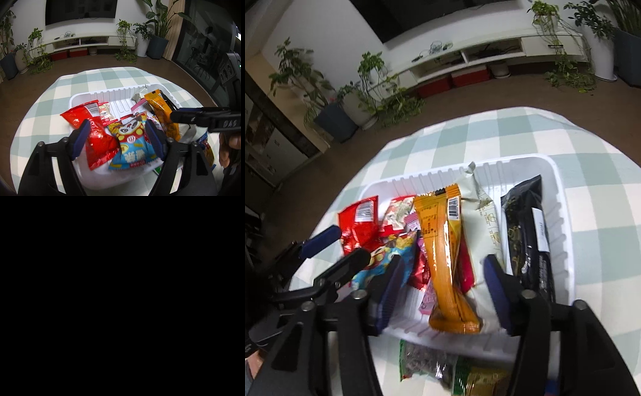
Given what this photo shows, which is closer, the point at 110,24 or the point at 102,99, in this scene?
the point at 102,99

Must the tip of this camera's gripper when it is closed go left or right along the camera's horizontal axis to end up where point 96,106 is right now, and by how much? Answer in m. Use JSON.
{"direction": "left", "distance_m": 0.044}

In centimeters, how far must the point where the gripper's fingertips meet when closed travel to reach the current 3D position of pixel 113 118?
8.9

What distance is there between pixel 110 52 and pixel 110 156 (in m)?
2.061

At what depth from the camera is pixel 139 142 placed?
0.426 ft

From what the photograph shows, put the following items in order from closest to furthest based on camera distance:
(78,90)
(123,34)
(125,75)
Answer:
1. (78,90)
2. (125,75)
3. (123,34)

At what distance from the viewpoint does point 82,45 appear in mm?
1479

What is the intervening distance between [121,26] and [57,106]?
5.880ft

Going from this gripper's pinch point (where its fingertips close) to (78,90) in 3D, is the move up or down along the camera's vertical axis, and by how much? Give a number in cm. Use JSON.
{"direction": "up", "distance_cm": 5.1}

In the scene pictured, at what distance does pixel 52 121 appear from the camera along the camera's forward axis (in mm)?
187

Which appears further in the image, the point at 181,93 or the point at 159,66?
the point at 159,66

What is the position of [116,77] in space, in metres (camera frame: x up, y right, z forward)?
(0.070, -0.007, 0.357)

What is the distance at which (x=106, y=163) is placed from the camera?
0.146 meters

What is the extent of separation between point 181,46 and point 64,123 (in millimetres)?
3045

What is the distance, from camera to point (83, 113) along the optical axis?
16.3 cm

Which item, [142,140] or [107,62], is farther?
[107,62]

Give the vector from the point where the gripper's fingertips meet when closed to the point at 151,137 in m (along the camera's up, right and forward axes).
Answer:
(-0.011, 0.037, -0.039)

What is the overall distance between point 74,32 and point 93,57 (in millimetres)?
712

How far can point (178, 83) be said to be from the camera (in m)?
1.413

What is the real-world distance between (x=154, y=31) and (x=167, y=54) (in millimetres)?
758

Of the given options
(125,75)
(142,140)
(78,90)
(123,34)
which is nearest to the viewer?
(142,140)

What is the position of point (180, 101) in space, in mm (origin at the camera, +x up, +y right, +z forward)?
(-23, 241, 301)

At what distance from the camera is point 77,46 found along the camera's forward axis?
57.64 inches

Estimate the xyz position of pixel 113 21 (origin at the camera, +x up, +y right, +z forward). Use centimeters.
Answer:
(153.9, -9.8, 147.9)

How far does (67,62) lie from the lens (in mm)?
1475

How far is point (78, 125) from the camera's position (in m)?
0.148

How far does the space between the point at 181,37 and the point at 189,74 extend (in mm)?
1083
